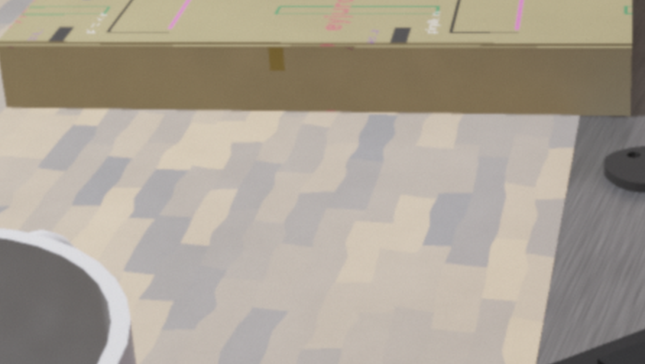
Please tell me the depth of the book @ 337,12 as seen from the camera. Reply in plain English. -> About 0.543 meters from the camera.
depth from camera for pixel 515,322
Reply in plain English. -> It's roughly 0.409 meters from the lens.
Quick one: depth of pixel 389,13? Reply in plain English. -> Roughly 0.538 meters.
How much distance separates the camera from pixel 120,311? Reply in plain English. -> Close to 0.255 meters.
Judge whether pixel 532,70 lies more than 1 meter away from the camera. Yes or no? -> No.
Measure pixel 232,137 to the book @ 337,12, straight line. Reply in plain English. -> approx 0.061 meters
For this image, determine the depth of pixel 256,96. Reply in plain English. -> It's 0.531 meters away.
